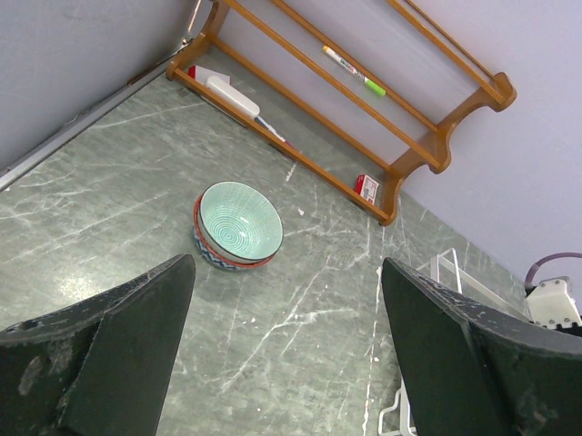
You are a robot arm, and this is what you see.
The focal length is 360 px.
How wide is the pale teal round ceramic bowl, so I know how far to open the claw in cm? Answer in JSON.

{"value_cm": 10.2}

